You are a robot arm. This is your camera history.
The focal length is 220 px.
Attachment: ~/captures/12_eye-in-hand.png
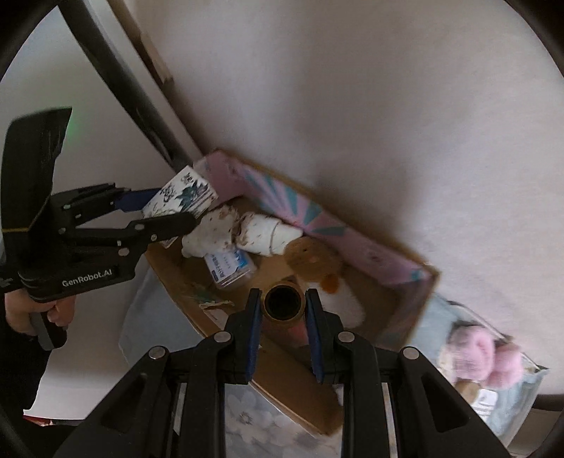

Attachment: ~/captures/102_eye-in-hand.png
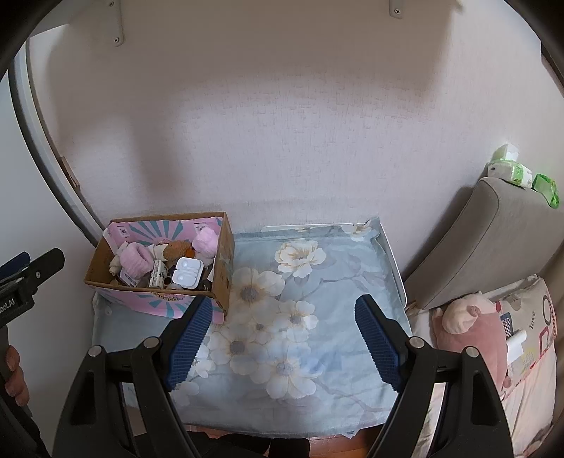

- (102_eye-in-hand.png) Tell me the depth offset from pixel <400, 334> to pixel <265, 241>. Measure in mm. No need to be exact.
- 394 millimeters.
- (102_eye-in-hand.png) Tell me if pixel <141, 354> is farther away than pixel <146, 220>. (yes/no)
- No.
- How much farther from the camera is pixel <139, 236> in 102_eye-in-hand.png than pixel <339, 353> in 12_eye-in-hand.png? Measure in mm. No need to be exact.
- 358 millimeters.
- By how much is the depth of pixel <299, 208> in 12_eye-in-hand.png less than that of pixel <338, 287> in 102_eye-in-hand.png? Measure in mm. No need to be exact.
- 169 millimeters.
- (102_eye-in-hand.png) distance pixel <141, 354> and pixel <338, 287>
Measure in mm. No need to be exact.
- 392 millimeters.
